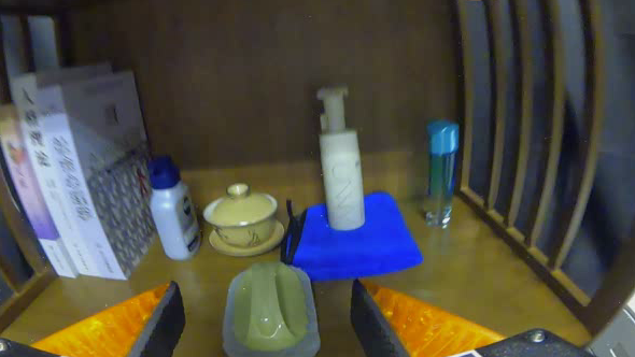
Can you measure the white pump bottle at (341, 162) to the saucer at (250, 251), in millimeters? I'd say 150 millimeters.
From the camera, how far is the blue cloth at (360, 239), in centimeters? Roughly 38.1 centimeters.
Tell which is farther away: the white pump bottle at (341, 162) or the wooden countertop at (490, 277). The white pump bottle is farther.
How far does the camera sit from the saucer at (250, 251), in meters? Estimated at 0.379 meters.
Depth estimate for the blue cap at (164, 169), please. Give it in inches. 13.6 inches from the camera.
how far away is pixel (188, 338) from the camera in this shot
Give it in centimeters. Pixel (188, 338) sits about 26.7 centimeters away.
